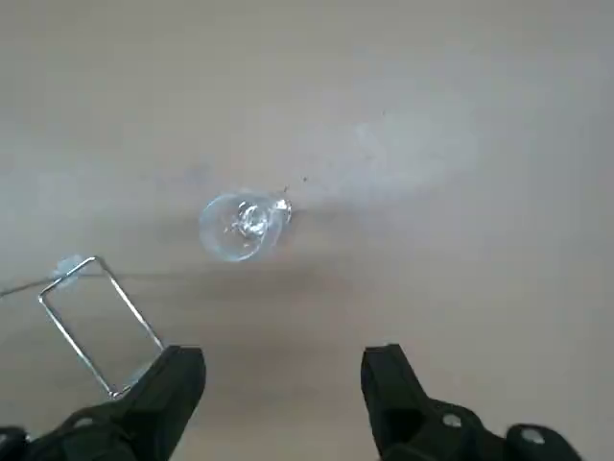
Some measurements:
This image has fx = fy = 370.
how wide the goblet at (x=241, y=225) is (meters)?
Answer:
Around 0.128 m.
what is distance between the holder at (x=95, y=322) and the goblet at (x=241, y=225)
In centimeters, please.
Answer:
Around 27.8 cm.
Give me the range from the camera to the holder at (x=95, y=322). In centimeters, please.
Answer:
Around 57.2 cm.
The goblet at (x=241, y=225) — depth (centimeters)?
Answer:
Around 54.3 cm.
